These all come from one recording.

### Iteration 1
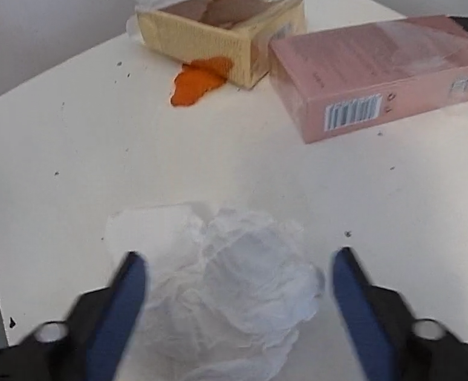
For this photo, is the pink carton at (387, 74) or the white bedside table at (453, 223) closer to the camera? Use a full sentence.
Of the pink carton at (387, 74) and the white bedside table at (453, 223), the shallower in depth is the white bedside table.

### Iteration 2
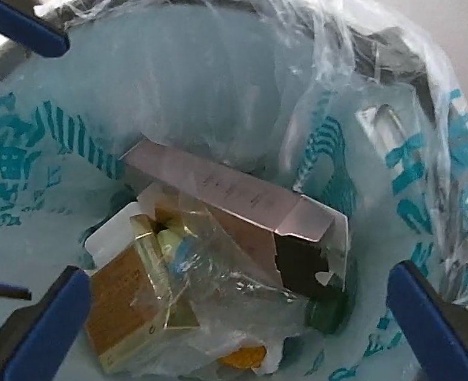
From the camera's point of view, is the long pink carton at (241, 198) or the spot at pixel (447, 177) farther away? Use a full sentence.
Of the pair the spot at pixel (447, 177) and the long pink carton at (241, 198), the one farther out is the long pink carton at (241, 198).
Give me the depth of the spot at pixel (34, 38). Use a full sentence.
From where the picture was taken, the spot at pixel (34, 38) is about 4.7 inches away.
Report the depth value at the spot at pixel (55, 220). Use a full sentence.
The distance from the camera to the spot at pixel (55, 220) is 8.5 inches.
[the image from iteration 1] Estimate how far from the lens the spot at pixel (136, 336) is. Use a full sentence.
The spot at pixel (136, 336) lies at roughly 5.5 inches from the camera.
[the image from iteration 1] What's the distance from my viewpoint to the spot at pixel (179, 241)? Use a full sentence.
The spot at pixel (179, 241) has a depth from the camera of 6.2 inches.
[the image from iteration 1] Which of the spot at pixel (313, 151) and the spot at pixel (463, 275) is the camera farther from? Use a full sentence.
Out of the spot at pixel (313, 151) and the spot at pixel (463, 275), the one further from the camera is the spot at pixel (313, 151).
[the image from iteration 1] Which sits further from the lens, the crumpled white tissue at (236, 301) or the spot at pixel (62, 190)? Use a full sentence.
Of the spot at pixel (62, 190) and the crumpled white tissue at (236, 301), the more remote from the camera is the spot at pixel (62, 190).
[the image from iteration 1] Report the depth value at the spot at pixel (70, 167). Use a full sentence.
From the lens, the spot at pixel (70, 167) is about 7.9 inches away.
